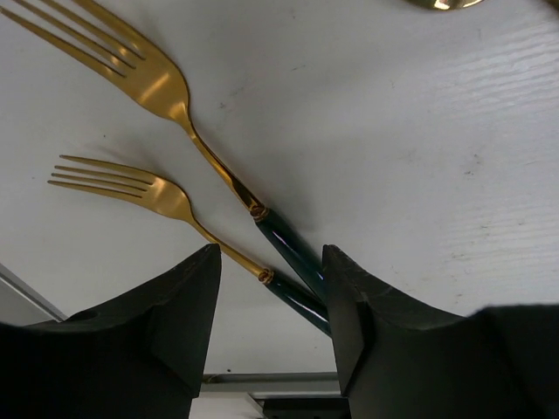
From where the camera is, is the spot at (334,384) the more distant one compared to the spot at (395,382)? Yes.
Please report the distance between the lens and the spot at (35,199). [cm] Just the number. 18.0
how far is it the spot at (11,126) to the spot at (35,199)
[cm] Just the number. 4.5
From where this photo was taken, how far away is the spot at (150,122) (cm)? Just the number. 13.7
how far away is the spot at (304,345) from the camera in this shot
[cm] Just the number. 23.4
